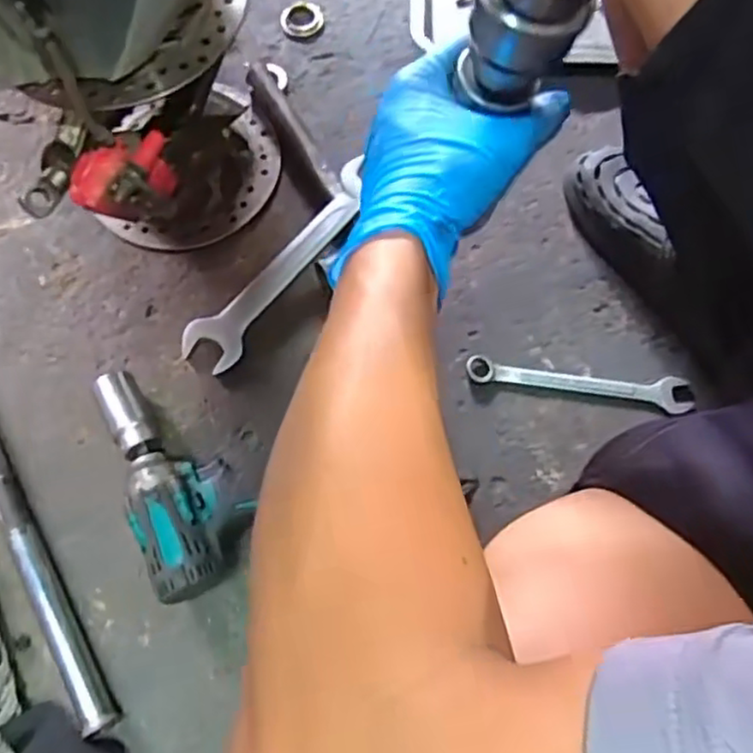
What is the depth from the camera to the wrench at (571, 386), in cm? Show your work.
Edge pixels: (464, 366), (694, 398)
Actual span across the view ≈ 22.1 cm
Span in pixels = sqrt((694 - 464)^2 + (398 - 366)^2) = 232 px
Focal length ≈ 670 px
Distance from the camera = focal length * actual span / span in pixels = 670 * 22.1 / 232 = 63.8 cm
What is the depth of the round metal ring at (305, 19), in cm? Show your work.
Edge pixels: (279, 21), (324, 21)
Actual span across the view ≈ 5.3 cm
Span in pixels = 324 - 279 = 45 px
Distance from the camera = focal length * actual span / span in pixels = 670 * 5.3 / 45 = 78.9 cm
